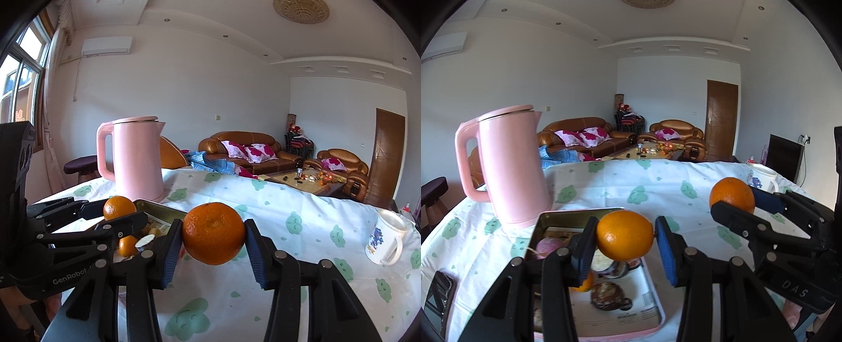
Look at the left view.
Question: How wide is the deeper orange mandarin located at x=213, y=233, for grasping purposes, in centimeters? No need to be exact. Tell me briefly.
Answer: About 4 cm.

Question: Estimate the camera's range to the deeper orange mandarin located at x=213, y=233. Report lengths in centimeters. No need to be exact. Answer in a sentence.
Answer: It's 10 cm away.

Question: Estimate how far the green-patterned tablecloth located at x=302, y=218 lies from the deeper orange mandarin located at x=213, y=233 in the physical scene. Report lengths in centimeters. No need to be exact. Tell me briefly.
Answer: 33 cm or so.

